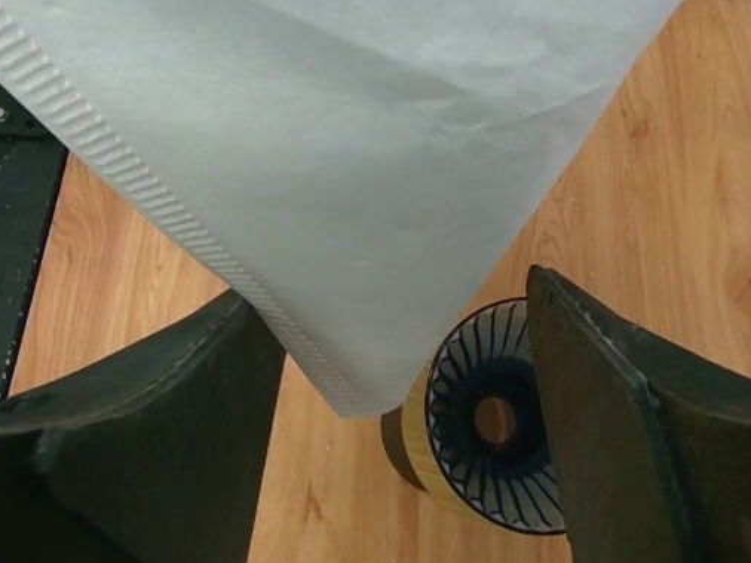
> The paper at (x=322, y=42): nearer than 1 inch to the end effector's fingertips? (yes/no)
no
